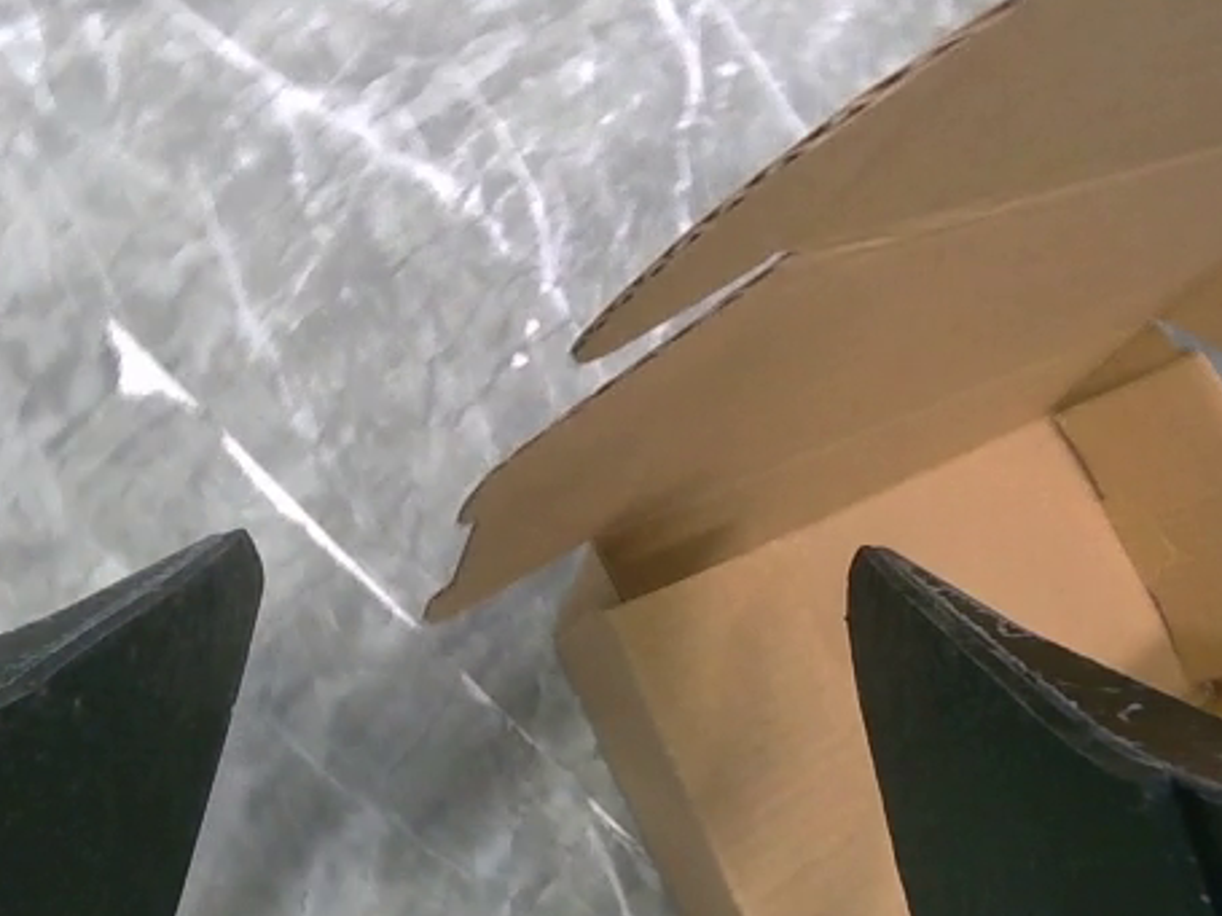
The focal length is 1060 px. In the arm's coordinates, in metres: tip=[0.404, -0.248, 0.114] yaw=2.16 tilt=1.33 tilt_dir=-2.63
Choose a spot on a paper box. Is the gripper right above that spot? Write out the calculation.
Paper box: pixel (930, 377)
Going straight down, the gripper lands at: (430, 701)
Offset right in the picture ≈ 0.089 m
Offset up in the picture ≈ 0.060 m
Picture right, in the arm's axes = (cos(yaw), sin(yaw)) = (cos(2.16), sin(2.16)) = (-0.556, 0.831)
Picture up, in the arm's axes = (-sin(yaw), cos(yaw)) = (-0.831, -0.556)
Move = offset right × picture right + offset up × picture up = 0.089 × (-0.556, 0.831) + 0.060 × (-0.831, -0.556) = (-0.099, 0.041) m
Target = tip + move = (0.404, -0.248) + (-0.099, 0.041) = (0.305, -0.207) m
Length of the move = √((-0.099)² + 0.041²) = 0.107 m
Lined up (within 0.02 m)? 0.107 ≥ 0.02, so no
